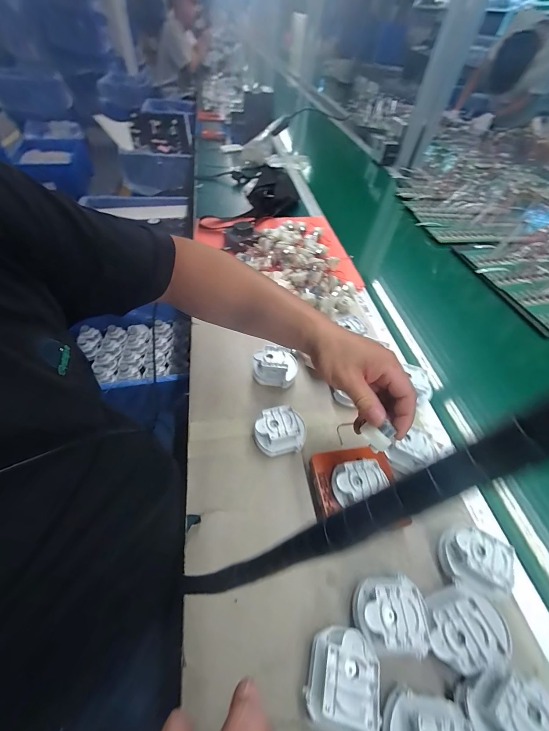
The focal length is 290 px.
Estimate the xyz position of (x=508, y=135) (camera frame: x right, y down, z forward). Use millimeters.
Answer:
(1144, -1125, 1421)

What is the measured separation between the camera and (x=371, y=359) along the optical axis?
0.961 ft

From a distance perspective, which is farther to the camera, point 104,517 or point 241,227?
point 241,227

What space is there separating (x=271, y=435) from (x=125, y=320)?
2.647 feet

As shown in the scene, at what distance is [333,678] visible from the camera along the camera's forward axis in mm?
239

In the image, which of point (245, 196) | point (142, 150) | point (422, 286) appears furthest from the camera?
point (142, 150)

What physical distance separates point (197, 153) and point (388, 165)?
2.568 ft

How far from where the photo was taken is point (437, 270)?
980 millimetres

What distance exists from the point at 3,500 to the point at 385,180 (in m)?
1.513

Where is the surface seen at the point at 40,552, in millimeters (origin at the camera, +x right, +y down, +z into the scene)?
(-169, 135, 211)

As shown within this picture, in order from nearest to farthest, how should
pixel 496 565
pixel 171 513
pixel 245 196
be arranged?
pixel 496 565 → pixel 171 513 → pixel 245 196

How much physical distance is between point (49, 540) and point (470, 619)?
0.367 metres

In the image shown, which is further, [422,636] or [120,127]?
[120,127]

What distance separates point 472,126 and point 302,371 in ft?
7.675

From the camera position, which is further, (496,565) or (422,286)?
(422,286)

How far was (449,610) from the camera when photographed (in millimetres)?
275

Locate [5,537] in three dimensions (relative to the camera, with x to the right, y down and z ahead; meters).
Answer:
(-0.174, 0.111, 0.188)

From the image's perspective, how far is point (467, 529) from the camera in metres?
0.320

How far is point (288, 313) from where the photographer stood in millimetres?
324

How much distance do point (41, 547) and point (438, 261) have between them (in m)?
1.143

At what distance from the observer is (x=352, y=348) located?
0.985 feet

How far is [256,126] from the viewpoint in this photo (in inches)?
48.20

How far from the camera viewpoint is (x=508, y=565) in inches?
11.81
